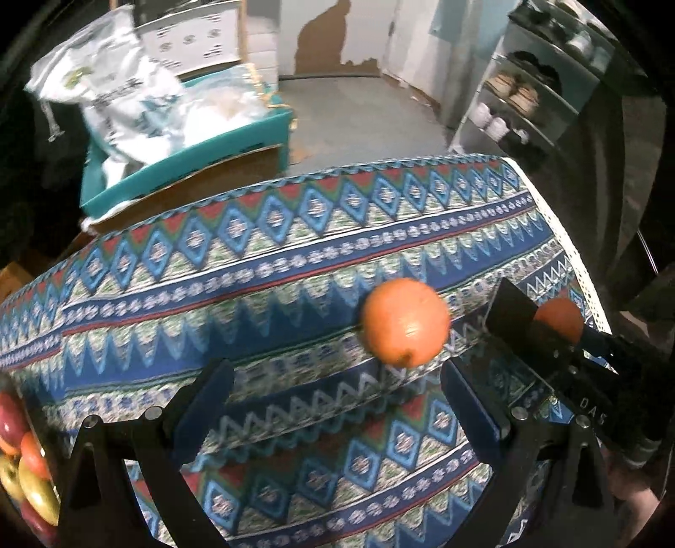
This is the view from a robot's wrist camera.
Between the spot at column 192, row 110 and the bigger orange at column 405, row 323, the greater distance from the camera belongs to the spot at column 192, row 110.
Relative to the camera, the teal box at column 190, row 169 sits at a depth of 12 inches.
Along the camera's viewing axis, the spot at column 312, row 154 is 32 inches out.
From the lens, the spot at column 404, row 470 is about 6 inches away.
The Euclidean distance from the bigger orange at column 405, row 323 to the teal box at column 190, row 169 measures 13 inches.
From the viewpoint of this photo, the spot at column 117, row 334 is 6 inches away.
